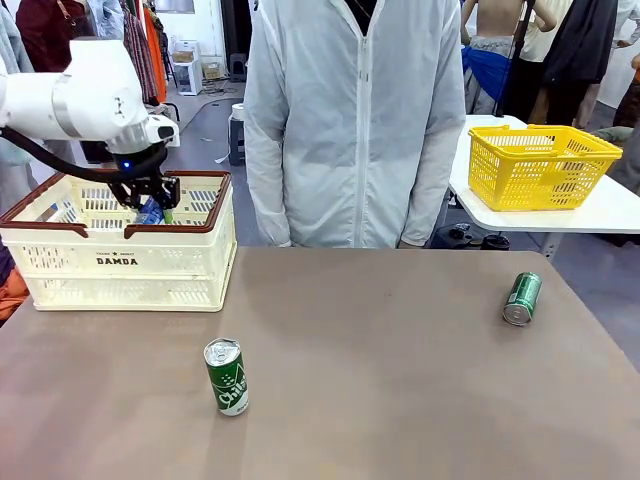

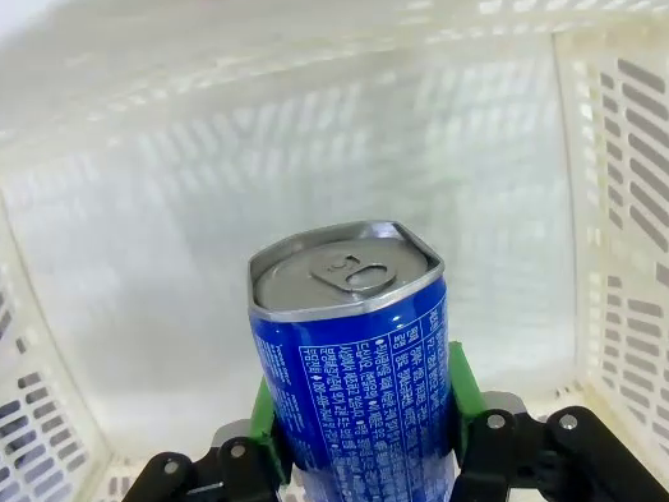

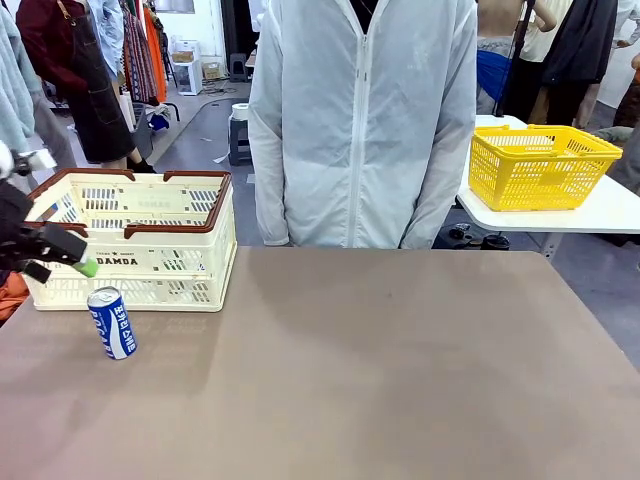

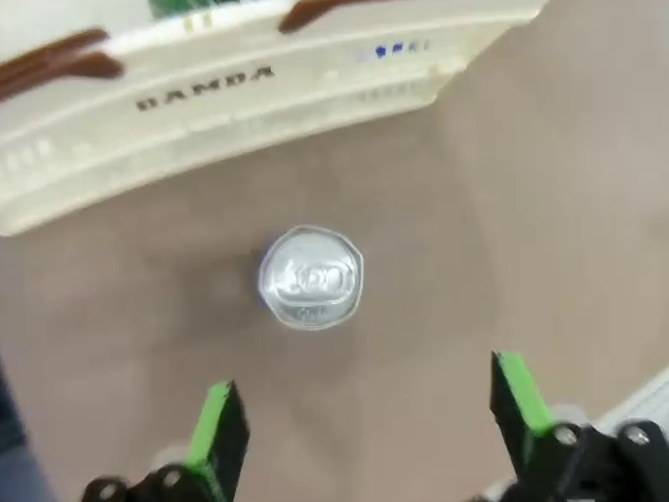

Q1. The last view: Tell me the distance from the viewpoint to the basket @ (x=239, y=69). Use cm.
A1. about 20.3 cm

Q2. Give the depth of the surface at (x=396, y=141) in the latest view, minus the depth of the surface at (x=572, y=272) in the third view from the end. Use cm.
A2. 12.6 cm

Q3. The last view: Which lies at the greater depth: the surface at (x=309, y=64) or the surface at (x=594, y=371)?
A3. the surface at (x=594, y=371)

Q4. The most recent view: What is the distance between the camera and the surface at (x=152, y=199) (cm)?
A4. about 33.7 cm

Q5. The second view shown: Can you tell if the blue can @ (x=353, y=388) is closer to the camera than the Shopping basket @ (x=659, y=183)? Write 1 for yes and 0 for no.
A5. 1

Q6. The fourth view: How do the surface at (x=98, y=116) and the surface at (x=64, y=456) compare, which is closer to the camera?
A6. the surface at (x=98, y=116)

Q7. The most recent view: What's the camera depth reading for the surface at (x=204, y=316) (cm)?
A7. about 34.2 cm

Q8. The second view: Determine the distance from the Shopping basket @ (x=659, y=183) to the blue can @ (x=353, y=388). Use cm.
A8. about 16.2 cm

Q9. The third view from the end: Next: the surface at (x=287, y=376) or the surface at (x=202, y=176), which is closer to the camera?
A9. the surface at (x=287, y=376)

